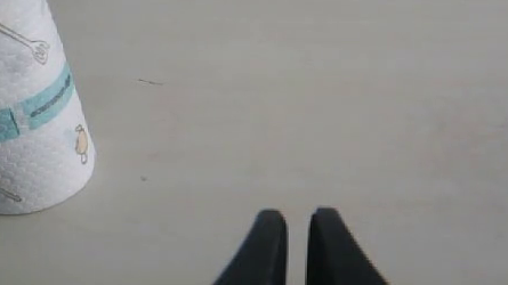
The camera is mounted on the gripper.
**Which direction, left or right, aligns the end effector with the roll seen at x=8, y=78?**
left

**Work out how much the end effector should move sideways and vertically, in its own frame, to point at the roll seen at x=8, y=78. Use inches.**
left: 6.1, down: 0.9

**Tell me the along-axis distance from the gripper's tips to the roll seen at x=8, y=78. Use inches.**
7.4

